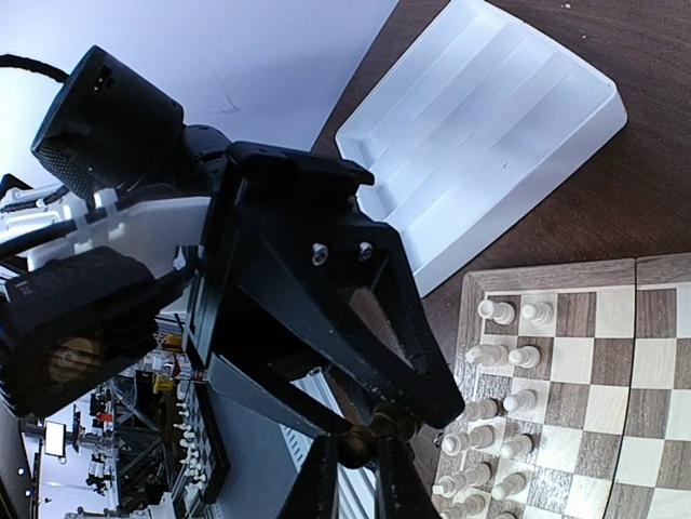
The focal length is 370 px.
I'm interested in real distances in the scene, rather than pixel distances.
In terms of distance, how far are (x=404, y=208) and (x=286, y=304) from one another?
28.5 centimetres

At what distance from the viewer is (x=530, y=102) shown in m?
0.29

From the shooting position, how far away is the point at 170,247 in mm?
120

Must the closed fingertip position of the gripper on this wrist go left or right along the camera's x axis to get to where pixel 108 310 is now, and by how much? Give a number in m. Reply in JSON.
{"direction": "left", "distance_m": 0.066}

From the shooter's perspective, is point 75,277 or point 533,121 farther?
point 533,121

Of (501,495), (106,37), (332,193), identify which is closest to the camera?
(332,193)

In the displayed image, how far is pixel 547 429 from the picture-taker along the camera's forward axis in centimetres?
20.5

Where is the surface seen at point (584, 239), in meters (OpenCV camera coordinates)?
(0.179, -0.013, 0.242)

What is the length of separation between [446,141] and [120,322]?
36.9cm

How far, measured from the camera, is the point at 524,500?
7.80 inches

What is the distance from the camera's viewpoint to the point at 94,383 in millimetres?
86

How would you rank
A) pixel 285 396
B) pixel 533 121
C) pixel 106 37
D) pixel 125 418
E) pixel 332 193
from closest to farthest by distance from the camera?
pixel 285 396, pixel 332 193, pixel 533 121, pixel 106 37, pixel 125 418

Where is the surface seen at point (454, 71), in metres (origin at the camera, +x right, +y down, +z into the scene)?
(0.125, -0.224, 0.395)

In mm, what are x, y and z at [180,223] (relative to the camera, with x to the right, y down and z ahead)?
(-60, -12, 120)

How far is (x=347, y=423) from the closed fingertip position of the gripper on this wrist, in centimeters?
2.2

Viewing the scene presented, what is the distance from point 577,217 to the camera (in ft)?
0.82

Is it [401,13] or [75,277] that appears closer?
[75,277]

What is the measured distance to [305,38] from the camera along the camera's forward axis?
22.49 inches

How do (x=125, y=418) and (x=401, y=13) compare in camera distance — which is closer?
(x=401, y=13)

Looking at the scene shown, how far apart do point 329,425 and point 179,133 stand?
0.14 meters

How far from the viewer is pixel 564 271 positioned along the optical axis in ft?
0.75

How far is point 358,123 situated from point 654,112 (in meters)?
0.37

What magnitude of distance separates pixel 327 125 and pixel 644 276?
557 millimetres

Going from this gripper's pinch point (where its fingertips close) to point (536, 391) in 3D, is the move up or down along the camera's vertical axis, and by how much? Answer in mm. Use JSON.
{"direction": "down", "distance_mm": 39}

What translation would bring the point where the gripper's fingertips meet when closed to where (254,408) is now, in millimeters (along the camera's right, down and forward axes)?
(-37, 1, 32)

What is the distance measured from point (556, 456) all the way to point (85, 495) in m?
3.99

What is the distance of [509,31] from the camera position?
0.31m
